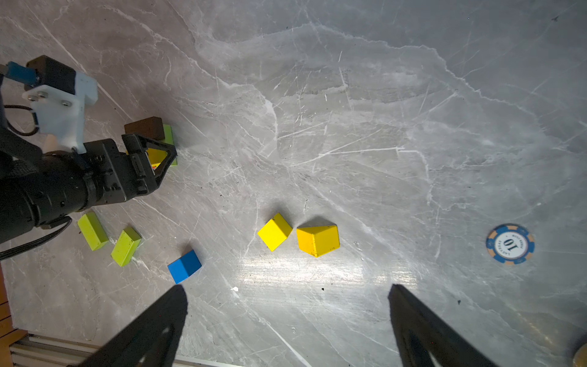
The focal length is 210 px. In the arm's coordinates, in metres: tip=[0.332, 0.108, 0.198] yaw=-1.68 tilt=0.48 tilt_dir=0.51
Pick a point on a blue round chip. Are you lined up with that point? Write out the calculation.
Blue round chip: at (510, 241)
Going straight down, the gripper lands at: (325, 207)
Gap right in the image ≈ 0.196 m
Gap up in the image ≈ -0.023 m
Image right, in the arm's axes = (cos(yaw), sin(yaw)) = (cos(-1.68), sin(-1.68)) = (-0.109, -0.994)
Image up, in the arm's axes = (-sin(yaw), cos(yaw)) = (0.994, -0.109)
Move = gap right · image right + gap up · image up = 0.196 · (-0.109, -0.994) + (-0.023) · (0.994, -0.109) = (-0.044, -0.192) m
Goal = tip + move = (0.332, 0.108) + (-0.044, -0.192) = (0.288, -0.084) m
Distance to move = √((-0.044)² + (-0.192)²) = 0.197 m
Lined up (within 0.02 m)? 0.197 ≥ 0.02, so no
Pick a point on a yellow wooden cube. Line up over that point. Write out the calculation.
Yellow wooden cube: at (319, 241)
Going straight down, the gripper lands at: (325, 207)
Gap right in the image ≈ -0.005 m
Gap up in the image ≈ -0.035 m
Image right, in the arm's axes = (cos(yaw), sin(yaw)) = (cos(-1.68), sin(-1.68)) = (-0.109, -0.994)
Image up, in the arm's axes = (-sin(yaw), cos(yaw)) = (0.994, -0.109)
Move = gap right · image right + gap up · image up = -0.005 · (-0.109, -0.994) + (-0.035) · (0.994, -0.109) = (-0.034, 0.009) m
Goal = tip + move = (0.332, 0.108) + (-0.034, 0.009) = (0.298, 0.117) m
Distance to move = √((-0.034)² + 0.009²) = 0.035 m
Lined up to begin with (within 0.02 m)? 0.035 ≥ 0.02, so no
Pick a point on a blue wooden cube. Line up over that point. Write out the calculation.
Blue wooden cube: at (184, 266)
Going straight down, the gripper lands at: (325, 207)
Gap right in the image ≈ -0.204 m
Gap up in the image ≈ -0.090 m
Image right, in the arm's axes = (cos(yaw), sin(yaw)) = (cos(-1.68), sin(-1.68)) = (-0.109, -0.994)
Image up, in the arm's axes = (-sin(yaw), cos(yaw)) = (0.994, -0.109)
Move = gap right · image right + gap up · image up = -0.204 · (-0.109, -0.994) + (-0.090) · (0.994, -0.109) = (-0.067, 0.213) m
Goal = tip + move = (0.332, 0.108) + (-0.067, 0.213) = (0.265, 0.321) m
Distance to move = √((-0.067)² + 0.213²) = 0.223 m
Lined up to begin with (within 0.02 m)? 0.223 ≥ 0.02, so no
